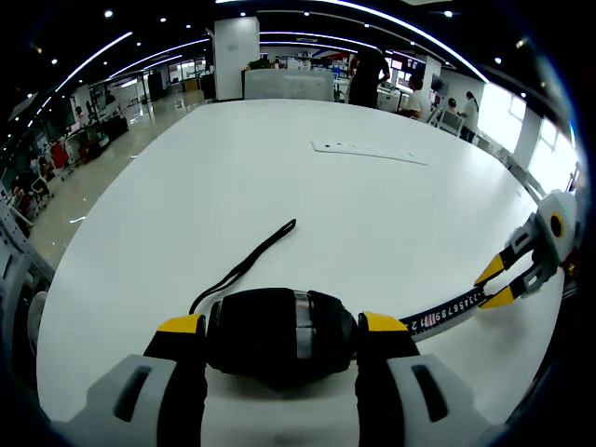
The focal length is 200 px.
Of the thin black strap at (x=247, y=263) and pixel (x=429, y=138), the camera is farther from pixel (x=429, y=138).
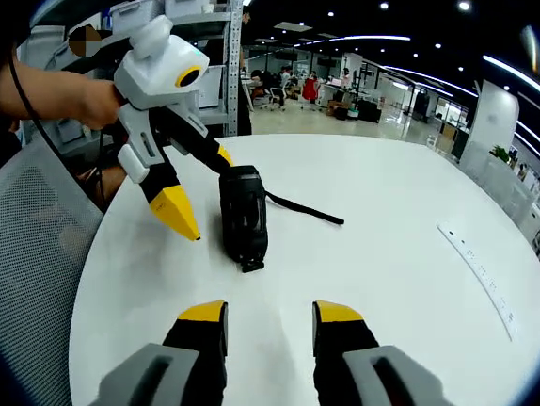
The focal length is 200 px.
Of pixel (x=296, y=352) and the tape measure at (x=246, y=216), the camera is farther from the tape measure at (x=246, y=216).
